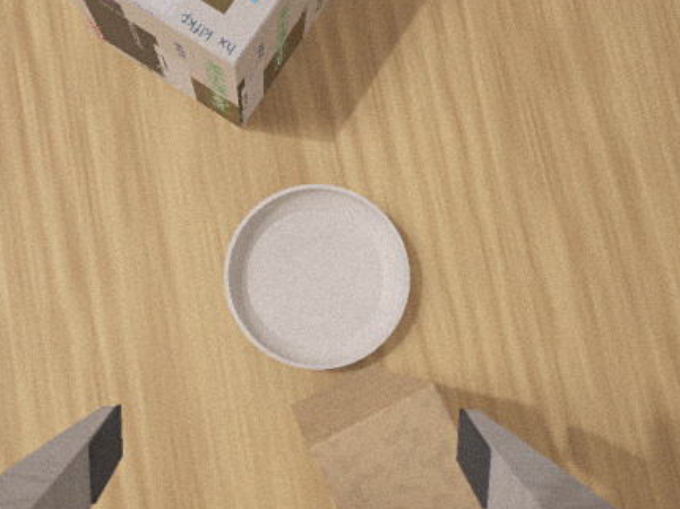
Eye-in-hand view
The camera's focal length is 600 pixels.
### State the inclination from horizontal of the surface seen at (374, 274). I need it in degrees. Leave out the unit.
1

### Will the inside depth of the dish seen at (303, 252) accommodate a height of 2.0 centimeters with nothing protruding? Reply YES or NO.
NO

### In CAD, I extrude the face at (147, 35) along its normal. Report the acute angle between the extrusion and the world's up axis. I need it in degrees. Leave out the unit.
90

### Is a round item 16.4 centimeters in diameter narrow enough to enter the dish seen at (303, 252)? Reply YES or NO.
NO

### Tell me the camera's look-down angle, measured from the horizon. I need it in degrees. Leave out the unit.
79

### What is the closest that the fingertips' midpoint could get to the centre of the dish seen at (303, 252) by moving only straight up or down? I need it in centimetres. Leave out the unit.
5.5

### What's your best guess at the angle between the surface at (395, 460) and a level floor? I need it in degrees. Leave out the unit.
0

